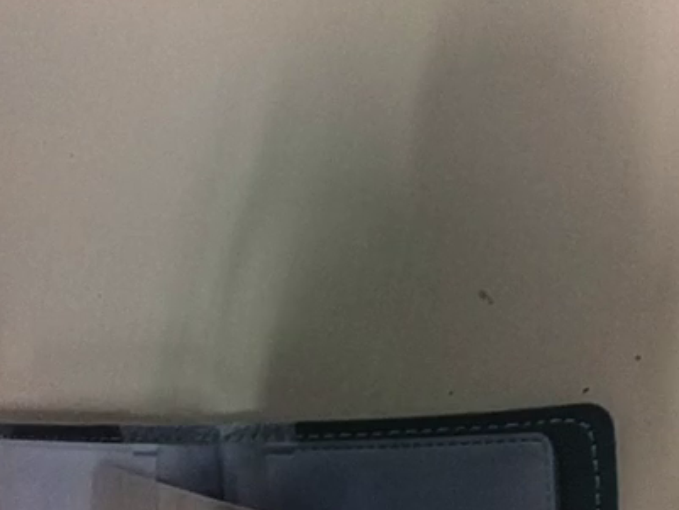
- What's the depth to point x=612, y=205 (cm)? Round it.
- 10cm.
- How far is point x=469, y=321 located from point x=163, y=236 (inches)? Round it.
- 3in.
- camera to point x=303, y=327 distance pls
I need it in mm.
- 114mm.
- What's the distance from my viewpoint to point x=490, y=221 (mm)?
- 106mm.
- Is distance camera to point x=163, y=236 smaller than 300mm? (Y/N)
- Y.
